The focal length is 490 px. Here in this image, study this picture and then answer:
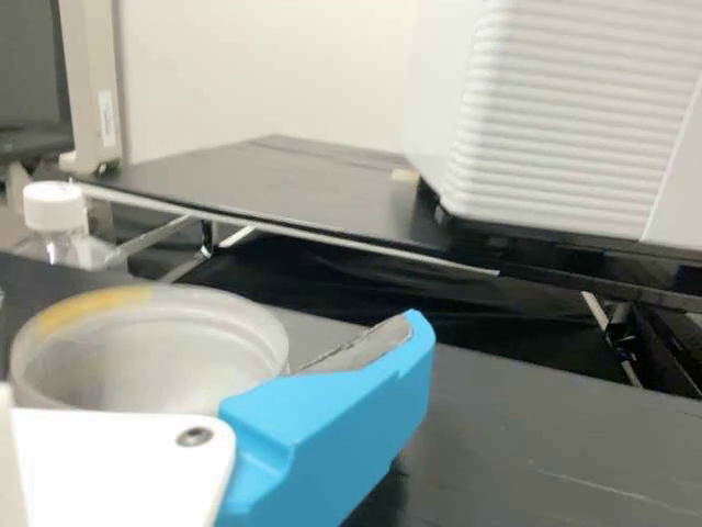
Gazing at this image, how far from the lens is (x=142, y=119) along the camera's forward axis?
1315mm

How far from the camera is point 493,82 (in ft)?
0.975

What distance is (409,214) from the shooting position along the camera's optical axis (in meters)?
0.514

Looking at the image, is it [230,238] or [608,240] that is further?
[230,238]

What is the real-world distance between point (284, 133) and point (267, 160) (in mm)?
520

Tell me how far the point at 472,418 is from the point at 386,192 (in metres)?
0.457

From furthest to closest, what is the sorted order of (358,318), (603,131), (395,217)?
(358,318), (395,217), (603,131)

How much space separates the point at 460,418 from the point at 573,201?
0.632 ft

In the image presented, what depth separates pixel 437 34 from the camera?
1.564ft

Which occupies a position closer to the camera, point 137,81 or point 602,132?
point 602,132

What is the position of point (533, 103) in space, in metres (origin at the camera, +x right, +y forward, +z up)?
(0.111, 0.300, 0.096)

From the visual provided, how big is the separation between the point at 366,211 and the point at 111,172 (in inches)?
10.72

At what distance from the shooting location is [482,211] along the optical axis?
324 millimetres

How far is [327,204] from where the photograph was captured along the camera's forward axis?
51.1cm

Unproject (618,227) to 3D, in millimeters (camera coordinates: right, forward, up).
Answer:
(175, 325, 23)

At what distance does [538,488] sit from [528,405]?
46mm

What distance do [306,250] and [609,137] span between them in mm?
613

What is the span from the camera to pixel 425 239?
16.79 inches

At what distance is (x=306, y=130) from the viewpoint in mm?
1224

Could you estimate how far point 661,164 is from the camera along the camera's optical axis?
0.306m

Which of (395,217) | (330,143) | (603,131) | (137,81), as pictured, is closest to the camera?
(603,131)

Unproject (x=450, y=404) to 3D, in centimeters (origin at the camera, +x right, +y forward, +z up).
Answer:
(4.0, 19.7, -5.6)

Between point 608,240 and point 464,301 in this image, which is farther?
point 464,301
